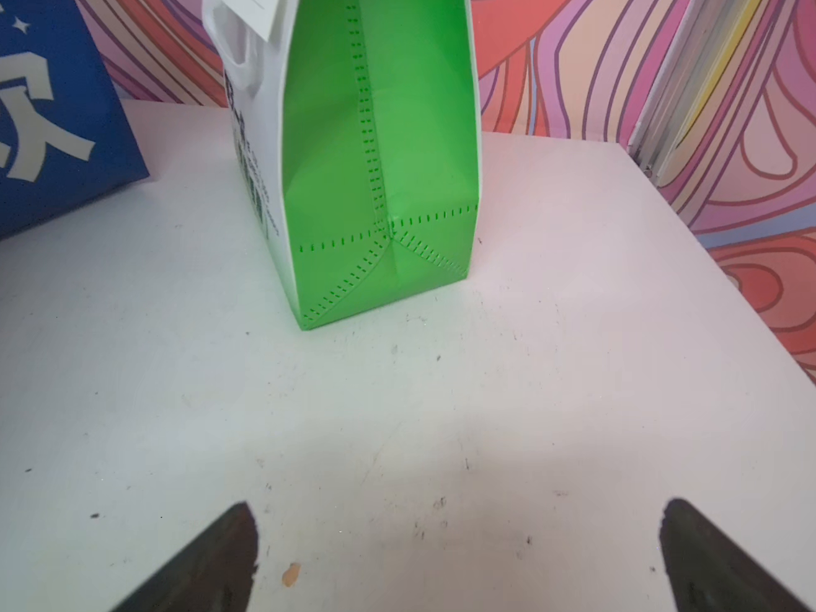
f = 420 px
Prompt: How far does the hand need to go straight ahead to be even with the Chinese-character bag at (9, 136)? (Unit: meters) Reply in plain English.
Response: Measured along the approach axis, the fingertips are short of the Chinese-character bag at (9, 136) by 0.178 m.

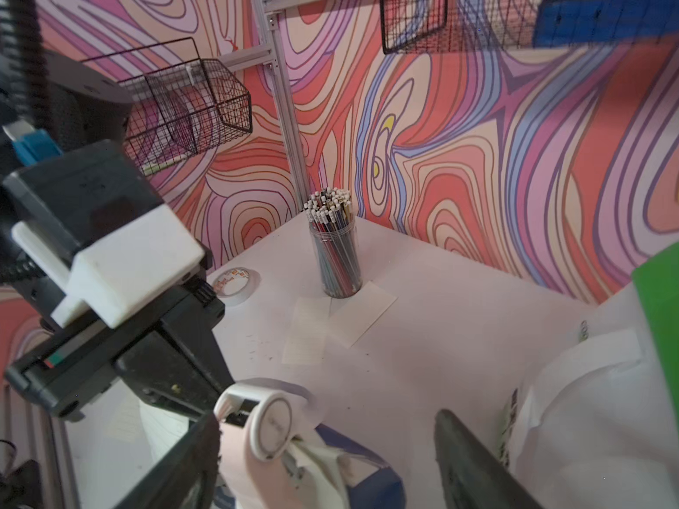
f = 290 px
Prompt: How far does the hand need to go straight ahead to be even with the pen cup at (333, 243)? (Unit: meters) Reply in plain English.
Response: Measured along the approach axis, the fingertips are short of the pen cup at (333, 243) by 0.399 m.

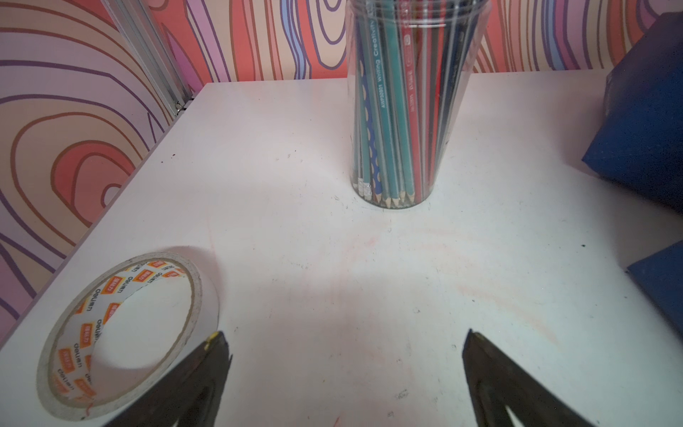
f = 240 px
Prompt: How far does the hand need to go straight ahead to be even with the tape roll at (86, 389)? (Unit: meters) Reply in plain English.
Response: Measured along the approach axis, the fingertips are short of the tape roll at (86, 389) by 0.019 m.

